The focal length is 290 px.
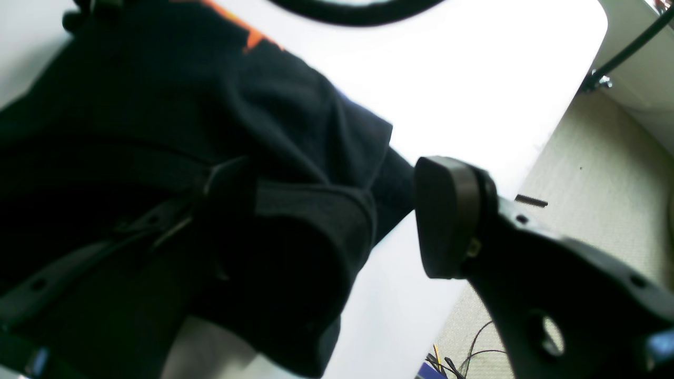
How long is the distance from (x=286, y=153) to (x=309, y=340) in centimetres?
10.0

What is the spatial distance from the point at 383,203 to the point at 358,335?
79 millimetres

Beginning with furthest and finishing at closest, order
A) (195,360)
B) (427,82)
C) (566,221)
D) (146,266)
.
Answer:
(566,221) > (427,82) > (195,360) > (146,266)

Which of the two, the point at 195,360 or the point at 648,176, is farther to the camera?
the point at 648,176

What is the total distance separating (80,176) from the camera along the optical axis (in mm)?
138

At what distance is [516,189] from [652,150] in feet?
4.568

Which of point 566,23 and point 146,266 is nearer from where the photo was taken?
point 146,266

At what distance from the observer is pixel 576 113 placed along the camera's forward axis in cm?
106.6

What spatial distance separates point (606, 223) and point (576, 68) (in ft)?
3.306

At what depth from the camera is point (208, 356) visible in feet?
0.496

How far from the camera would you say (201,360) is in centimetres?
15.0

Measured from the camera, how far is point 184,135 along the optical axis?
6.15 inches

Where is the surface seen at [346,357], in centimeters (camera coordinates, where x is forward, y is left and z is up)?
(16.2, -0.2, -9.4)

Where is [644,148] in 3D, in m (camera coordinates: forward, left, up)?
(1.083, -1.166, 0.171)

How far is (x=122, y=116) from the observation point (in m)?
0.152

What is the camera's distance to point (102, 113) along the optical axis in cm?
15.0

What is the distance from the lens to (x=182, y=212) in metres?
0.077

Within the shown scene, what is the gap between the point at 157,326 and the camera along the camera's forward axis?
6.9 centimetres

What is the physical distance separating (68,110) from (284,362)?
0.573 ft

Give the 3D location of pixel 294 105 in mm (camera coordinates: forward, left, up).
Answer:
(173, 29, 53)

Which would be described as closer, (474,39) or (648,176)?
(474,39)

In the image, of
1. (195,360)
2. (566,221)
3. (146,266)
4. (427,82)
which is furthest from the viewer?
(566,221)

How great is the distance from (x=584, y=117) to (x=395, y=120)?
4.090ft
